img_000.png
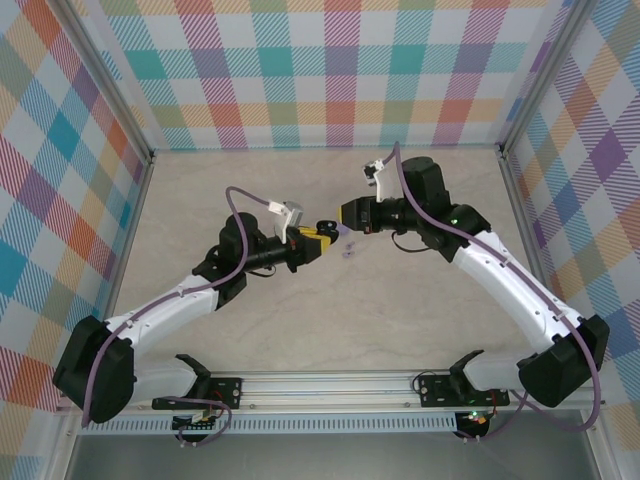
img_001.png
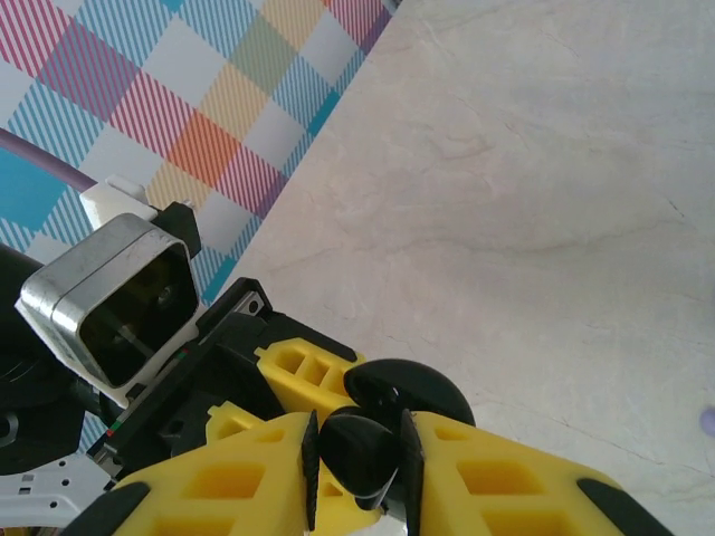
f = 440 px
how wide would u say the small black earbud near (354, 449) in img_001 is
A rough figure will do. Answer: It measures about 17 millimetres.
